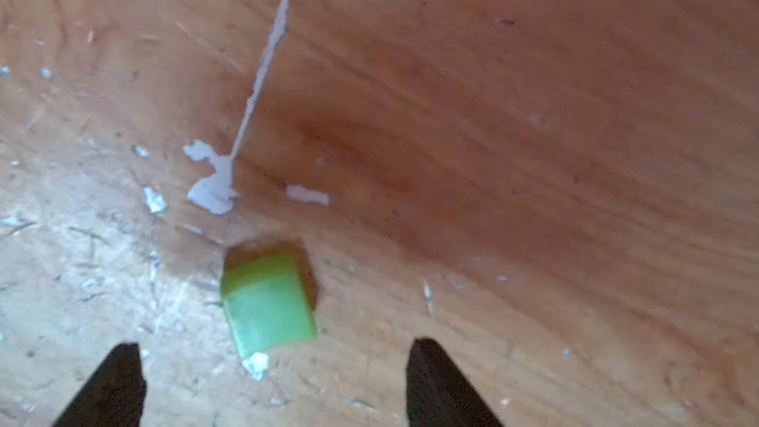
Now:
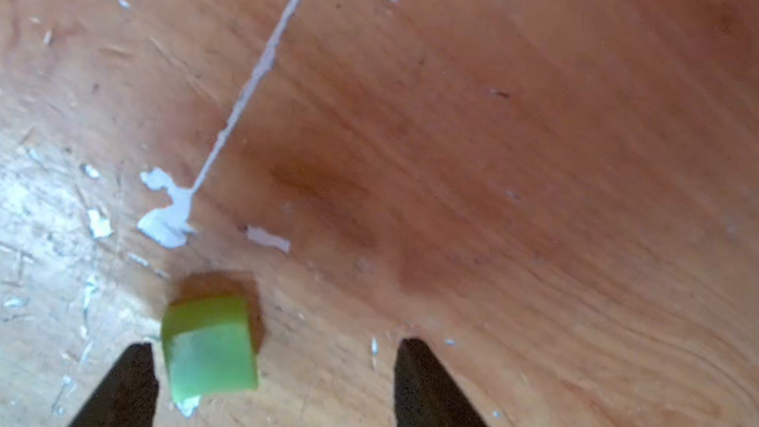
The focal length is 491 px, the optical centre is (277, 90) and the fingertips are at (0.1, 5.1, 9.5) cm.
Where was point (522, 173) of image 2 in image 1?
[543, 96]
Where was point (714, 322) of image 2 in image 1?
out of view
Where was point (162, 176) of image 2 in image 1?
[203, 147]
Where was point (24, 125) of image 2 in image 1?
[80, 117]
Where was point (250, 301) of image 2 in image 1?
[299, 258]
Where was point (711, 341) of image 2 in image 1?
out of view
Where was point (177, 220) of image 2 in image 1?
[222, 187]
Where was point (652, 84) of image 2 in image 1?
out of view
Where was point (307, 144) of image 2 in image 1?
[329, 98]
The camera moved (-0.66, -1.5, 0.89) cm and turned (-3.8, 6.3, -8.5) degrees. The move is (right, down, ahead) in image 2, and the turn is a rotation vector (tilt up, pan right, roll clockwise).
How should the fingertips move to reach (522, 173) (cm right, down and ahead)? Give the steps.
Same point in image 1: (543, 96)
Lens distortion: small
Corrected for the turn = (543, 96) rotated by (3.8, -6.3, 8.5) degrees = (476, 97)
Shift in y = 97 - 173 = -76 px
Pixels from centre = 97 - 90 = 7 px
Depth = (focal length * move down - pixels from centre * move ahead) / shift = (491 * (-1.5) - 7 * 0.89) / (-76) = (-736.5 - 6.23) / (-76) = -742.73 / (-76) = 9.8 cm
Right of the camera ~ 4.9 cm
Down from the camera ~ 1.5 cm
From the fingertips = (right, down, depth) - fingertips = (4.9, 1.5, 9.8) - (0.1, 5.1, 9.5) = (4.8, -3.6, 0.3) cm
Between the fingers? no
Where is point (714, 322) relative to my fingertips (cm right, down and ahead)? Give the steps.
Same point in image 1: out of view, so can't triangulate
Depth ~ 12.1 cm
Right of the camera ~ 10.8 cm
Down from the camera ~ 5.4 cm
From the fingertips = (right, down, depth) - fingertips = (10.8, 5.4, 12.1) - (0.1, 5.1, 9.5) = (10.7, 0.3, 2.6) cm
Between the fingers? no
